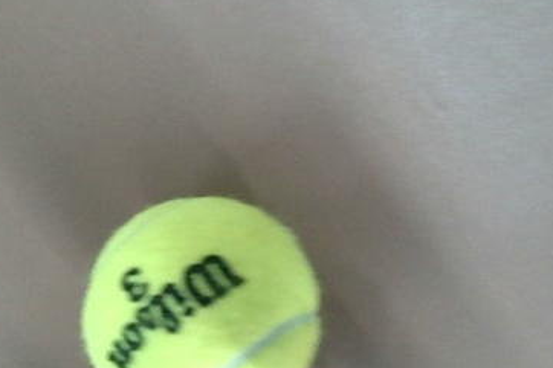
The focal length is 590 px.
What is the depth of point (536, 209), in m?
0.187
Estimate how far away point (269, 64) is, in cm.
18.6
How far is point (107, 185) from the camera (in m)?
0.203
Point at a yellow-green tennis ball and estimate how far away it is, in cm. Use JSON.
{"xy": [200, 324], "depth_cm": 14.2}
